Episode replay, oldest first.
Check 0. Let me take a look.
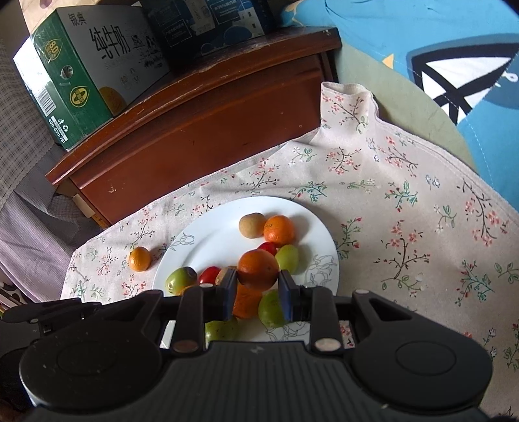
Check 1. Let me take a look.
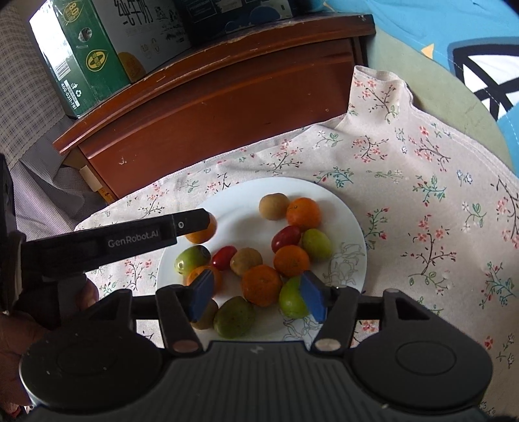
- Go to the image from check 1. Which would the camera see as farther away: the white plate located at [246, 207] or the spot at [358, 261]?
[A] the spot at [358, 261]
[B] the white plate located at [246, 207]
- [B] the white plate located at [246, 207]
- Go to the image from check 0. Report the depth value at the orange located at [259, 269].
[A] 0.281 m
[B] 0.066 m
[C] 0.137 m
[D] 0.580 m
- [C] 0.137 m
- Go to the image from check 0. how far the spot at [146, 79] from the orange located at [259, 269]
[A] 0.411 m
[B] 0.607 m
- [A] 0.411 m
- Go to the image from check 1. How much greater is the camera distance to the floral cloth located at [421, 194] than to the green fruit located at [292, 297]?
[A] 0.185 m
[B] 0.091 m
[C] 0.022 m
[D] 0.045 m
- [D] 0.045 m
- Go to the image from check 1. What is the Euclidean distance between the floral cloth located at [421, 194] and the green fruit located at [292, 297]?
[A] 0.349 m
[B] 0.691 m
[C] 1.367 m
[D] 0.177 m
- [D] 0.177 m
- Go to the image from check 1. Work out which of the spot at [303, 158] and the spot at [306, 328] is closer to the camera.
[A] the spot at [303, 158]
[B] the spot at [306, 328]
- [B] the spot at [306, 328]
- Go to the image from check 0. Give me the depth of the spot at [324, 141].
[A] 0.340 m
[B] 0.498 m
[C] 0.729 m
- [A] 0.340 m
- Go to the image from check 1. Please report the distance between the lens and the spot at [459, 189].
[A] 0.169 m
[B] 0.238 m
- [A] 0.169 m
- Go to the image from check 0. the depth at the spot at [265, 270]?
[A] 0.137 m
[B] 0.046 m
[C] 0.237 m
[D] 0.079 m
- [A] 0.137 m
